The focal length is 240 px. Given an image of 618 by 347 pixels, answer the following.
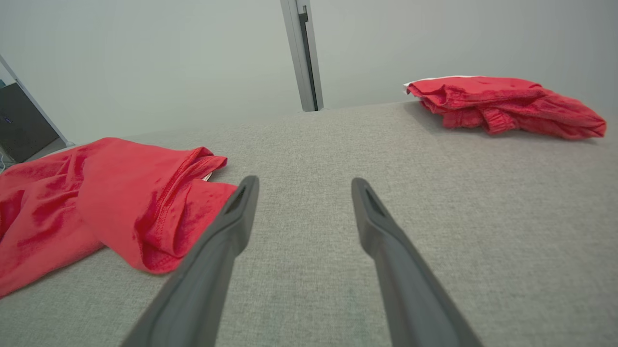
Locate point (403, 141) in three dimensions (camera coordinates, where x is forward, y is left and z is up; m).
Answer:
(0.262, -0.108, 0.031)

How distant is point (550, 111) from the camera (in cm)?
20.8

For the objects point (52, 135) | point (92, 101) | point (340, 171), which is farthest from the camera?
point (52, 135)

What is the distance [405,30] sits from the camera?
53.4 centimetres

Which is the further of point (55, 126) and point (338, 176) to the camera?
point (55, 126)

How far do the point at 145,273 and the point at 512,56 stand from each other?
2.581ft

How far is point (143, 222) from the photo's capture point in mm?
189

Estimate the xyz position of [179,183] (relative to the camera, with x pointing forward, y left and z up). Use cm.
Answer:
(22.4, 12.2, -1.3)

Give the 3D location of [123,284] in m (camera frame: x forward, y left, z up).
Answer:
(0.178, 0.142, -0.089)

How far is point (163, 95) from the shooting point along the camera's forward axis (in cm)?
71.7

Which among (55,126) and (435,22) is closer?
(435,22)

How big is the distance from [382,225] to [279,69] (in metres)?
0.625

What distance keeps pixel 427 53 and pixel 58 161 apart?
2.367ft

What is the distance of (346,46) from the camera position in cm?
57.2

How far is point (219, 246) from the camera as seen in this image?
7.1 cm

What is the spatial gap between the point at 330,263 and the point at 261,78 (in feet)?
1.952

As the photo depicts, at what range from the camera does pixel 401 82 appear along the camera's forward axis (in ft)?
1.982

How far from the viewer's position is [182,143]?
366mm

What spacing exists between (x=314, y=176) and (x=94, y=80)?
87.8cm

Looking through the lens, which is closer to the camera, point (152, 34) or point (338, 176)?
point (338, 176)

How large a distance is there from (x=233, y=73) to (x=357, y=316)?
2.178 feet

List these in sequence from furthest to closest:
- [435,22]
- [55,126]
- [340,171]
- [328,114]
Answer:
[55,126]
[435,22]
[328,114]
[340,171]

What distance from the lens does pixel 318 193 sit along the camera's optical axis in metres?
0.215
